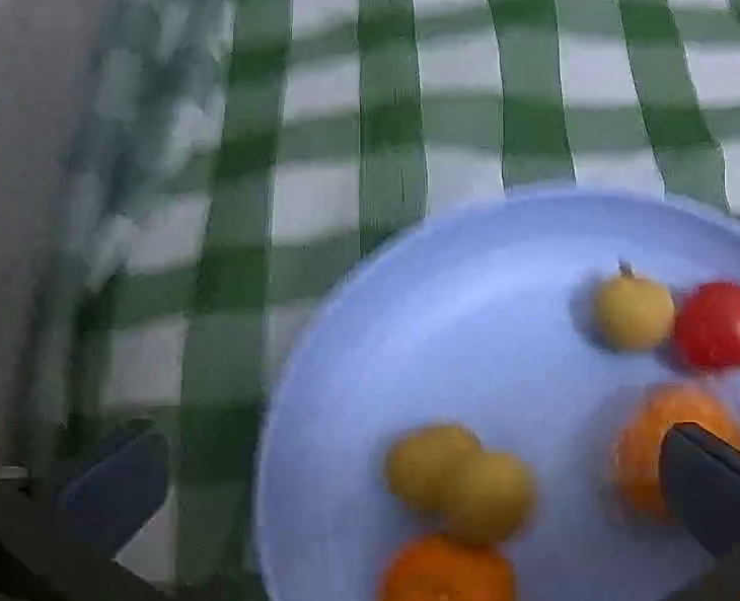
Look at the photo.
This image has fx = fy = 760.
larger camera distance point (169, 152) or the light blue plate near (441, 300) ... point (169, 152)
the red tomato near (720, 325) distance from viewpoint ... 21.8 centimetres
